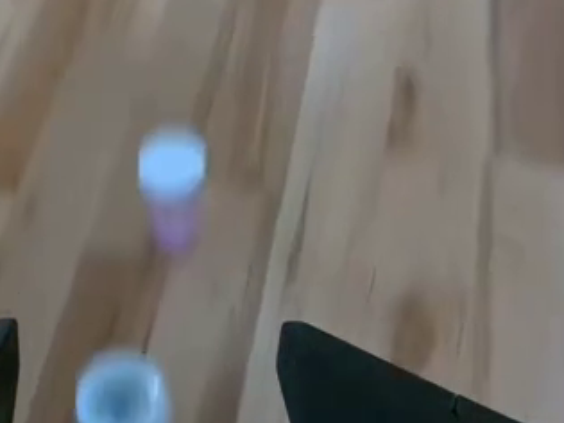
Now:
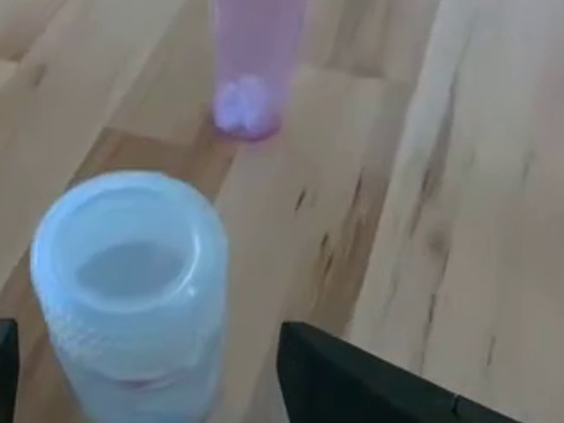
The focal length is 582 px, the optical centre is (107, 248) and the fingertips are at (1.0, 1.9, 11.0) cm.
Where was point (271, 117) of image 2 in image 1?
[189, 235]
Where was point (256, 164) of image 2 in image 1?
[184, 267]
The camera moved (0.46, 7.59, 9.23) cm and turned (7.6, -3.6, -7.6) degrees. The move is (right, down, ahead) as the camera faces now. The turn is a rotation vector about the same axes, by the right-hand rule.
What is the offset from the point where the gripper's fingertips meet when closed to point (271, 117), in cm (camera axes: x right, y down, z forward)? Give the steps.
Match in image 1: (189, 235)
Lens distortion: small
Corrected for the turn = (189, 235) rotated by (-7.6, 3.6, 7.6) degrees = (223, 326)
Disparity in y = 326 - 117 = 209 px
Pixels from centre = 326 - 248 = 78 px
Depth = (focal length · move down - pixels from centre · move ahead) / disparity = (582 · 7.59 - 78 · 9.23) / 209 = (4417.38 - 719.94) / 209 = 3697.44 / 209 = 17.7 cm
Right of the camera = (x - centre x) · depth / focal length = (271 - 107) · 17.7 / 582 = 5.0 cm
Down from the camera = (y - centre y) · depth / focal length = (117 - 248) · 17.7 / 582 = -4.0 cm
Offset = (right, down, depth) - fingertips = (5.0, -4.0, 17.7) - (1.0, 1.9, 11.0) = (4.0, -5.9, 6.7) cm
Would the fingertips close on that exact spot? no
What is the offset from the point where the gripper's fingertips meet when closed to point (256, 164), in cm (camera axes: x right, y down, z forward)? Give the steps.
Match in image 1: (184, 267)
Lens distortion: small
Corrected for the turn = (184, 267) rotated by (-7.6, 3.6, 7.6) degrees = (214, 358)
Disparity in y = 358 - 164 = 194 px
Pixels from centre = 358 - 248 = 110 px
Depth = (focal length · move down - pixels from centre · move ahead) / disparity = (582 · 7.59 - 110 · 9.23) / 194 = (4417.38 - 1015.3) / 194 = 3402.08 / 194 = 17.5 cm
Right of the camera = (x - centre x) · depth / focal length = (256 - 107) · 17.5 / 582 = 4.5 cm
Down from the camera = (y - centre y) · depth / focal length = (164 - 248) · 17.5 / 582 = -2.5 cm
Offset = (right, down, depth) - fingertips = (4.5, -2.5, 17.5) - (1.0, 1.9, 11.0) = (3.5, -4.4, 6.5) cm
Would the fingertips close on that exact spot? no
